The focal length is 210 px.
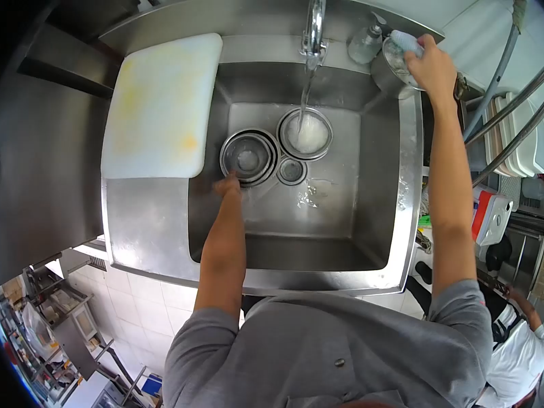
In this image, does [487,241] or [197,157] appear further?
[487,241]

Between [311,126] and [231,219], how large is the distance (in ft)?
1.456

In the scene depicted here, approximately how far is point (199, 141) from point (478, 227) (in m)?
1.115

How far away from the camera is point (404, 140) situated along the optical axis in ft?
1.407

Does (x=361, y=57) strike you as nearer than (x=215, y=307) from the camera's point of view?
No

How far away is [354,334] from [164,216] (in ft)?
1.570

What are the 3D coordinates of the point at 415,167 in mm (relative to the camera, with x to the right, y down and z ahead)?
(365, -97, 437)

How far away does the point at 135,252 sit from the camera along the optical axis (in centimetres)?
49.7

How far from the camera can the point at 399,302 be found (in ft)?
4.256

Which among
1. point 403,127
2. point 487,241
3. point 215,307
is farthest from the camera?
point 487,241

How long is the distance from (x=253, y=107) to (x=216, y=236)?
1.796 feet

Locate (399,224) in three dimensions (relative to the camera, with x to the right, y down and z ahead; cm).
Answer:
(32.2, 5.1, 45.7)

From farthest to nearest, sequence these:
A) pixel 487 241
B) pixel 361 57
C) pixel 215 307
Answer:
1. pixel 487 241
2. pixel 361 57
3. pixel 215 307

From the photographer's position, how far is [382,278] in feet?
1.551

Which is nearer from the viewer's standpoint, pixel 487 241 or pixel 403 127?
pixel 403 127

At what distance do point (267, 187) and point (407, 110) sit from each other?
542 mm

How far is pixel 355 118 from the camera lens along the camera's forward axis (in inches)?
27.35

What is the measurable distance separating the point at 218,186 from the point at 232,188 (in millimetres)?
56

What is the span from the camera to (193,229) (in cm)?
51.0

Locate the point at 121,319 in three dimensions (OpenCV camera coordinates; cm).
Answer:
(-176.0, 126.7, 163.8)

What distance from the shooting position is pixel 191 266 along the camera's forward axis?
19.41 inches

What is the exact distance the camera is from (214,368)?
0.538 feet

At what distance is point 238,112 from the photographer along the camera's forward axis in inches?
29.06
